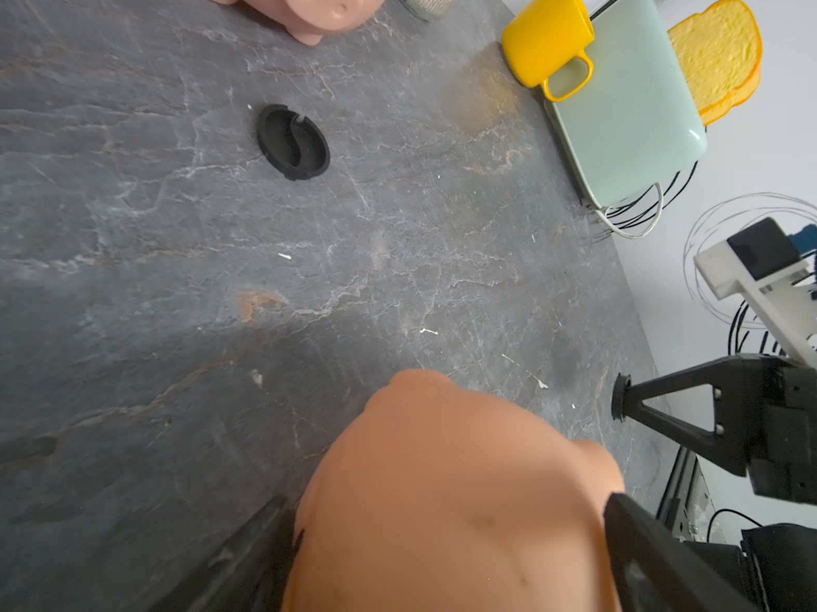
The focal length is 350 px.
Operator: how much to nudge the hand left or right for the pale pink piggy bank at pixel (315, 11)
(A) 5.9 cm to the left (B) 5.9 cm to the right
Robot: A
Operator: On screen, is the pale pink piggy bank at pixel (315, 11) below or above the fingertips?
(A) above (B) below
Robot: A
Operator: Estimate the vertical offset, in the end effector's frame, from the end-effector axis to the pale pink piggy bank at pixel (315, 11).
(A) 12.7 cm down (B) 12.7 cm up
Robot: B
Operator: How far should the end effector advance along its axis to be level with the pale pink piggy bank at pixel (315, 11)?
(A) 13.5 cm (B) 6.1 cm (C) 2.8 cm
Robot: A
